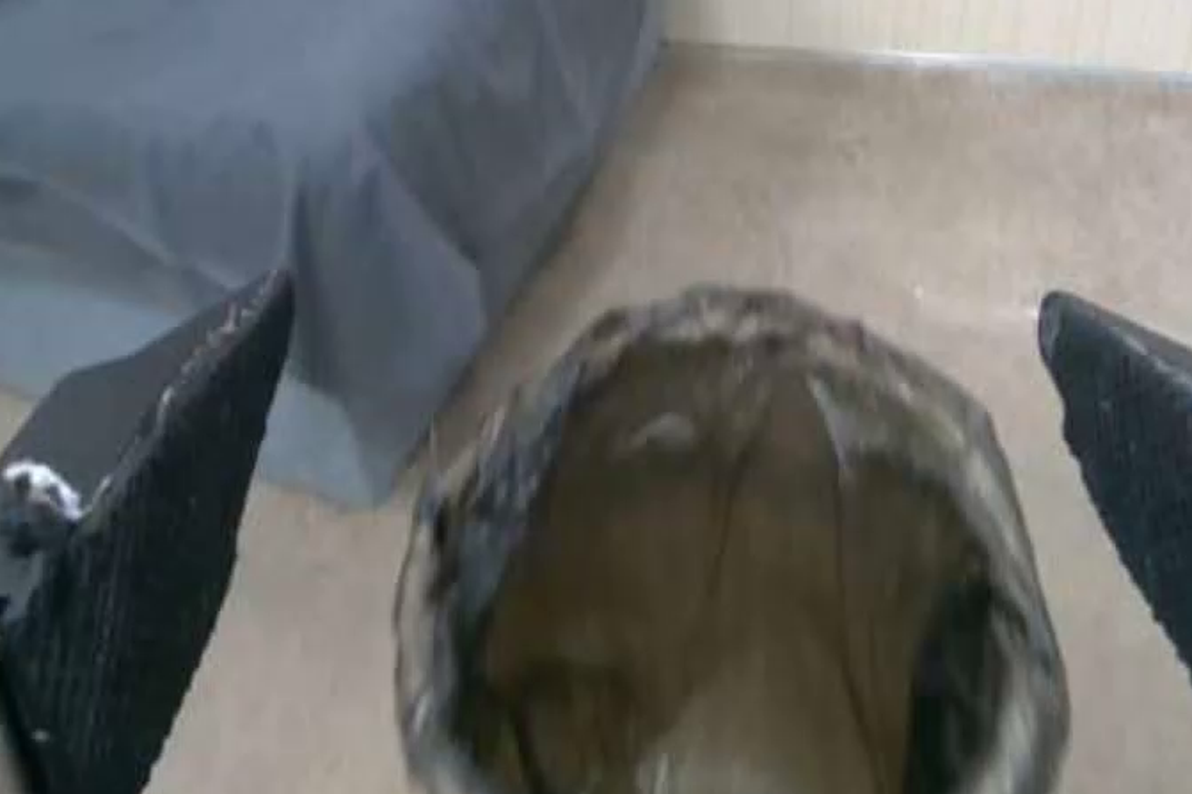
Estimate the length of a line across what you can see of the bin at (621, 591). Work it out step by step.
Actual size ≈ 24.1 cm
Edges: (395, 601), (1038, 575)
Apparent size = √((1038 - 395)² + (601 - 575)²) = 644 px
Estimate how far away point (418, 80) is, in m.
0.659
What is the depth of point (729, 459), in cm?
45.6
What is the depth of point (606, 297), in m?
0.923
